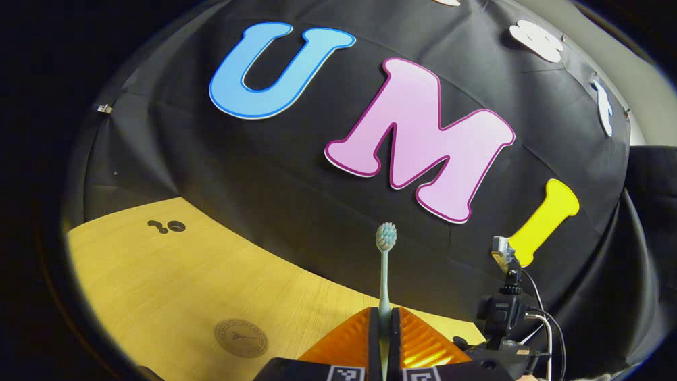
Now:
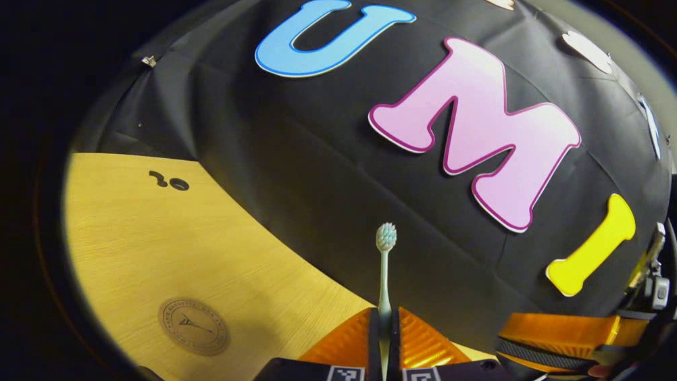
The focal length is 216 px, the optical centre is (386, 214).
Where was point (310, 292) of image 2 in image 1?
[309, 292]
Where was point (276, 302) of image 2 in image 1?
[288, 305]
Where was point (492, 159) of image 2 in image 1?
[430, 171]
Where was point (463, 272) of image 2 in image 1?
[421, 258]
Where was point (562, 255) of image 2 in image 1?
[506, 234]
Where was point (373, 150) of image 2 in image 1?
[334, 179]
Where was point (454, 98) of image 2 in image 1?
[393, 124]
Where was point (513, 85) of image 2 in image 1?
[447, 99]
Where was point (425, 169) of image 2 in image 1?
[376, 188]
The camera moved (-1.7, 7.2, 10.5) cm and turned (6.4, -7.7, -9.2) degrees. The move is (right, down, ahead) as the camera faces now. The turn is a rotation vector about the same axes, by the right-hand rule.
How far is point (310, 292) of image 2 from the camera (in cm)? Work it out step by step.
Match in image 1: (309, 292)
Lens distortion: too large to triangulate
Depth ≈ 37.8 cm
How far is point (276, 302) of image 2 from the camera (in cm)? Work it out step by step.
Match in image 1: (288, 305)
Lens distortion: too large to triangulate
Depth ≈ 29.5 cm
